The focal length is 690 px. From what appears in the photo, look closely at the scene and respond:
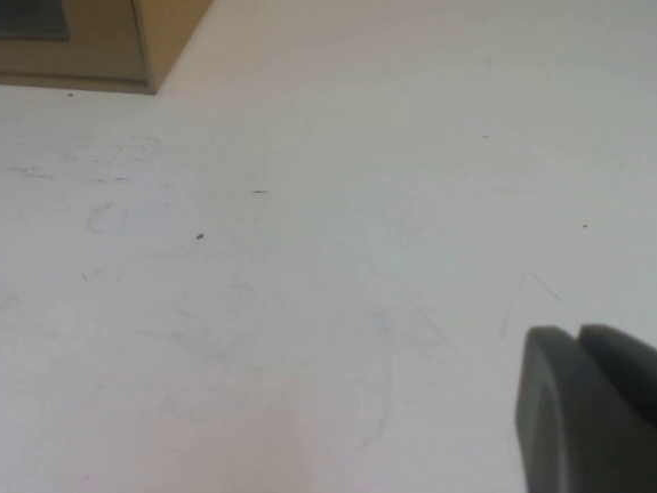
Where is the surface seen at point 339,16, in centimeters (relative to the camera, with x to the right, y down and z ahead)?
(0.9, -18.5, 55.6)

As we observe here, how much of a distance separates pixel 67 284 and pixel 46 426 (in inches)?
3.11

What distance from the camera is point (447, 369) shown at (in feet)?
0.924

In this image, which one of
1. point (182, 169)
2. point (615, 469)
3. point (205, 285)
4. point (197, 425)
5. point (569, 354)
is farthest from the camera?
point (182, 169)

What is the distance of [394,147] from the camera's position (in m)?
0.407

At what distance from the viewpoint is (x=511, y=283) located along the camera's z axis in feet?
1.048

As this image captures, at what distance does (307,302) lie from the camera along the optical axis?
31.1cm

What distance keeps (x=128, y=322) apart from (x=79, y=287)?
1.42 inches

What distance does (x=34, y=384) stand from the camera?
10.89 inches

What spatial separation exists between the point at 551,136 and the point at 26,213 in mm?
300

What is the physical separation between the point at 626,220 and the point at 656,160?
6.3 cm

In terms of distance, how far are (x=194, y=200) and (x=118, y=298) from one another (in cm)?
7.9

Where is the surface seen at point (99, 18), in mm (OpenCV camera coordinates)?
(-139, -139, 420)

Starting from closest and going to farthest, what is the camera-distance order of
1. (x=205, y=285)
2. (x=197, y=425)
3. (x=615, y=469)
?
(x=615, y=469)
(x=197, y=425)
(x=205, y=285)

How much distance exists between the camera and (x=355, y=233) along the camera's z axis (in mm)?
348

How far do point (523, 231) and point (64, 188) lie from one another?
246mm

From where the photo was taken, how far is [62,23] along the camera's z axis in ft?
1.402

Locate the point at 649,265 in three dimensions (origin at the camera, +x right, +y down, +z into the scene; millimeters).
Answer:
(149, 9, 328)

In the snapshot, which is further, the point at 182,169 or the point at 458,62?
the point at 458,62

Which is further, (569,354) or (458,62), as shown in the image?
(458,62)

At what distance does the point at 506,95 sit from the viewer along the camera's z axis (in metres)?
0.454

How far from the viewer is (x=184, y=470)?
247 millimetres

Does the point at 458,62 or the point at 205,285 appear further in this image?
the point at 458,62
